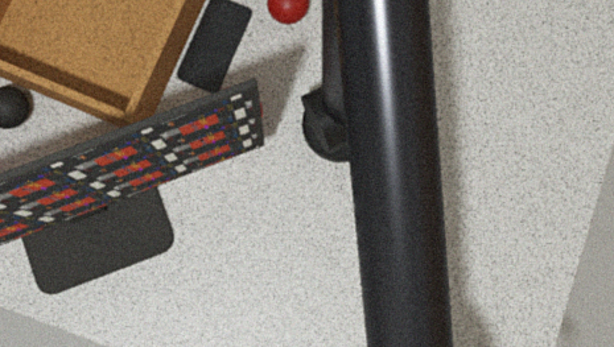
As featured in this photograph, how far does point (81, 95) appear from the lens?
1084mm

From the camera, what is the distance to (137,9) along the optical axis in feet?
4.016

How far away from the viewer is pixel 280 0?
117.5cm

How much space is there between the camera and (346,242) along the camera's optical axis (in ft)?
3.904

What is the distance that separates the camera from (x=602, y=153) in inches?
48.07

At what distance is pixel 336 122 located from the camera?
105.0 cm

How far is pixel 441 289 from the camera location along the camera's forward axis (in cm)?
60.4

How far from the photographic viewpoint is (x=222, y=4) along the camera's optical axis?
1224mm

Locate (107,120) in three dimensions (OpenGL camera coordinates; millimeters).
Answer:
(-305, 81, -1178)

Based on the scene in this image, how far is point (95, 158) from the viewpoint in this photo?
30.70 inches
